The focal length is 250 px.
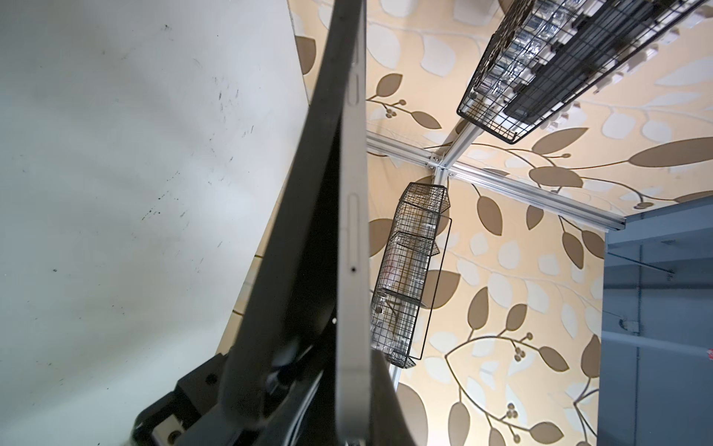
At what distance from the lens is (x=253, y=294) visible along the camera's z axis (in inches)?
2.54

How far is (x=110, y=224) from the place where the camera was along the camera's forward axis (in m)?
0.238

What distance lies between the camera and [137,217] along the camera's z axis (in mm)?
265

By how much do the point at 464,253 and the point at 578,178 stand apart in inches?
12.90

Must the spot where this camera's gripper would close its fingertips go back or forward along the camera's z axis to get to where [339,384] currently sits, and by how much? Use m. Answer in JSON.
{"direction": "back", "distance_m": 0.040}

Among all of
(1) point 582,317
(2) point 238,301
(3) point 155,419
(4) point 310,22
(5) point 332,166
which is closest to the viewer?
(5) point 332,166

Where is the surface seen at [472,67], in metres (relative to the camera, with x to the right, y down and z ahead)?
(0.215, -0.268, 0.457)

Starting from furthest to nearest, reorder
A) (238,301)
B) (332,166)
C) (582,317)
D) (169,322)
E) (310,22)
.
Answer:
(582,317), (238,301), (310,22), (169,322), (332,166)

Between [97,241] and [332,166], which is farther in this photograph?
[97,241]

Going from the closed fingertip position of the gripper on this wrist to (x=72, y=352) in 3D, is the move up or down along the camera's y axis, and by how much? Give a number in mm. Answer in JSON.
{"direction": "down", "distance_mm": 65}

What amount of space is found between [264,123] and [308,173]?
45.5 centimetres

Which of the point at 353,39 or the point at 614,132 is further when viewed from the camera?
the point at 614,132

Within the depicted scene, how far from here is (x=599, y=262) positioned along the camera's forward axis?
0.718m

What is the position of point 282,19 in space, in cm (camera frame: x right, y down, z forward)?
(-12.5, -32.2, 42.0)

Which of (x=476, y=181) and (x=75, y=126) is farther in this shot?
(x=476, y=181)

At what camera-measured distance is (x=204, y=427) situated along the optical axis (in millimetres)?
101

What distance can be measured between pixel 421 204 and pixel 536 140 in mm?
290

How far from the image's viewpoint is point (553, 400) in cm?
62.3

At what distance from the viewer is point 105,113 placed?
0.204 metres

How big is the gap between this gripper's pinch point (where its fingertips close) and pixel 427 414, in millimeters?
654

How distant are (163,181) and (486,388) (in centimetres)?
77.1

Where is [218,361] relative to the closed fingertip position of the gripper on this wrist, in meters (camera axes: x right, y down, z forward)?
(-0.082, 0.027, 0.056)

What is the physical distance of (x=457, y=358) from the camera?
2.070 feet

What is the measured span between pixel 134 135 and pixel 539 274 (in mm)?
883

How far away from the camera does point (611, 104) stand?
1.433 ft

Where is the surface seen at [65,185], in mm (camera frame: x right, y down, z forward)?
(-226, -27, 193)

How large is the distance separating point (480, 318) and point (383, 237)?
0.323 meters
